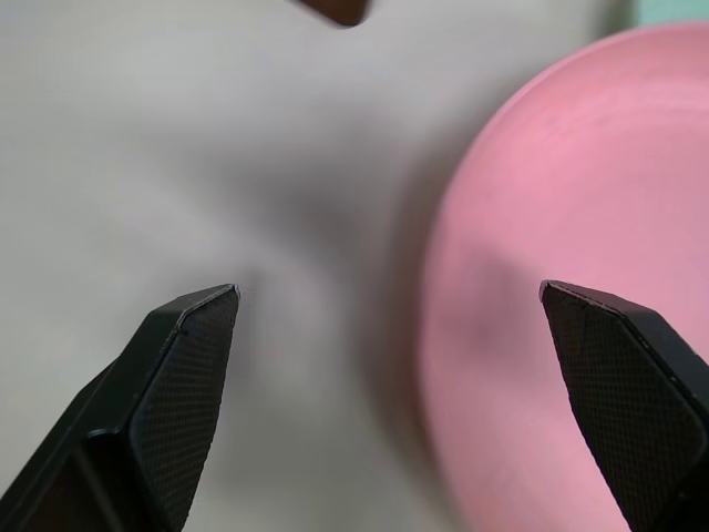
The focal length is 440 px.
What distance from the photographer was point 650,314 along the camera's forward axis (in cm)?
7.3

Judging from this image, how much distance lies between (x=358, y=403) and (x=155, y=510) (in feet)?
0.245

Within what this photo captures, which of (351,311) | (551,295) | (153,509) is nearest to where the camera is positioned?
(153,509)

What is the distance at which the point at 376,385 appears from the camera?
13.3 cm

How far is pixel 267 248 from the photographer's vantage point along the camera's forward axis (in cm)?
14.0

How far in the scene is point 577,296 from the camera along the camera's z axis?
88mm

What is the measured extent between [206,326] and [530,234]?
0.104 metres

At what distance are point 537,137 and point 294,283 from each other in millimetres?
91

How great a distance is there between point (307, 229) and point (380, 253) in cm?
2.5

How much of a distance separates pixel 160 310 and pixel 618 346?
78mm

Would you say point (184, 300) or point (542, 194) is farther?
point (542, 194)

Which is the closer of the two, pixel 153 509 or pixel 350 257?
pixel 153 509

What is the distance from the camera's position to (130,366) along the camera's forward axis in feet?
0.209

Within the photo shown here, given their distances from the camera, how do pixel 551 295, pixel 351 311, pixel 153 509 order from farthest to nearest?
pixel 351 311, pixel 551 295, pixel 153 509

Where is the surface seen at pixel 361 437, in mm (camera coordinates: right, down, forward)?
(4, 50, 127)

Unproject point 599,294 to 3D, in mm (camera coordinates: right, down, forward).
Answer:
(50, 6, 86)

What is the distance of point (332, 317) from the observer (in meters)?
0.137

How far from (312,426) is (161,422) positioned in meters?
0.068

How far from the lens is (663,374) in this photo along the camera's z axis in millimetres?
63

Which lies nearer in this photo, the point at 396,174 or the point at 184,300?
the point at 184,300

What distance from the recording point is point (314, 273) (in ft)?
0.460

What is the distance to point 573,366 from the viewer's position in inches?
3.52

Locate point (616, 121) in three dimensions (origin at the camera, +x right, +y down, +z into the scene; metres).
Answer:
(0.093, -0.050, 0.150)
